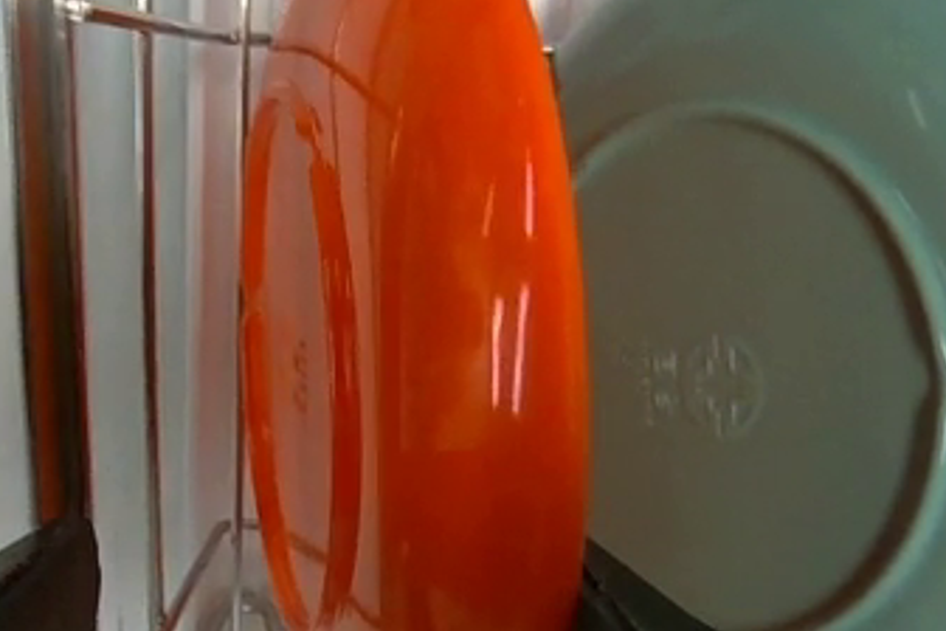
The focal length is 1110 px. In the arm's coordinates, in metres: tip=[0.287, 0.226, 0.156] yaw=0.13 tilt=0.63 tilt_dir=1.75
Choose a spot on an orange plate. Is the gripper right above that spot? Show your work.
Orange plate: pixel (418, 342)
Where the gripper would land: (311, 545)
Gap right in the image ≈ 0.013 m
Gap up in the image ≈ 0.034 m
Image right, in the arm's axes = (cos(yaw), sin(yaw)) = (cos(0.13), sin(0.13)) = (0.992, 0.130)
Image up, in the arm's axes = (-sin(yaw), cos(yaw)) = (-0.130, 0.992)
Move = gap right · image right + gap up · image up = 0.013 · (0.992, 0.130) + 0.034 · (-0.130, 0.992) = (0.008, 0.035) m
New position = tip + move = (0.287, 0.226) + (0.008, 0.035) = (0.295, 0.261) m
Distance to move = √(0.008² + 0.035²) = 0.036 m
Lined up (within 0.02 m)? 0.036 ≥ 0.02, so no
